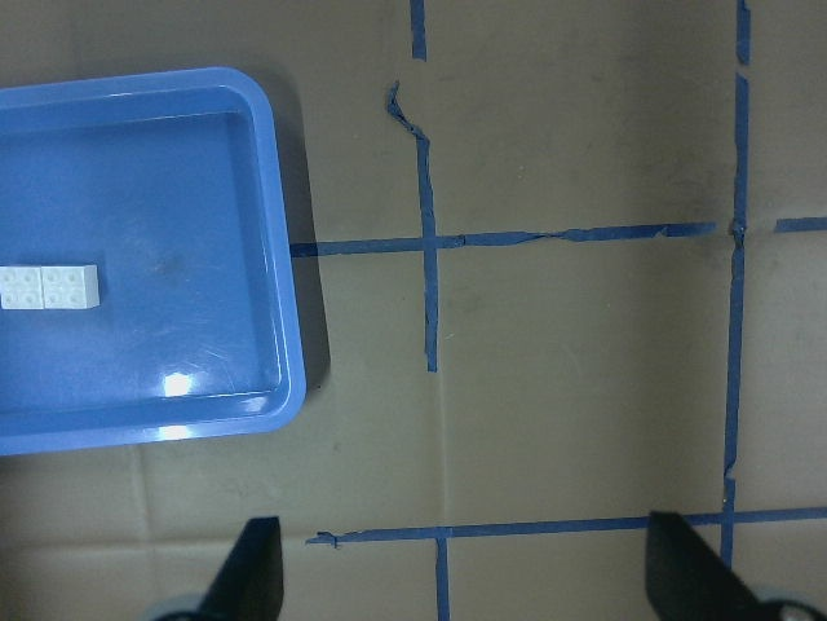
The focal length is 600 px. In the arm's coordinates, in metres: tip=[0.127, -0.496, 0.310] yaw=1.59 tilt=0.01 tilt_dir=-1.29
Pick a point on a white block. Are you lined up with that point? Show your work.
White block: pixel (21, 290)
Going straight down, the gripper lands at: (437, 345)
Offset right in the image: about -0.311 m
Offset up in the image: about 0.052 m
Image right, in the arm's axes = (cos(yaw), sin(yaw)) = (cos(1.59), sin(1.59)) = (-0.019, 1.000)
Image up, in the arm's axes = (-sin(yaw), cos(yaw)) = (-1.000, -0.019)
Move = offset right * image right + offset up * image up = -0.311 * (-0.019, 1.000) + 0.052 * (-1.000, -0.019) = (-0.046, -0.312) m
Target = tip + move = (0.127, -0.496) + (-0.046, -0.312) = (0.081, -0.808) m
Length of the move = sqrt((-0.046)^2 + (-0.312)^2) = 0.315 m
Lined up (within 0.02 m)? 0.315 >= 0.02, so no
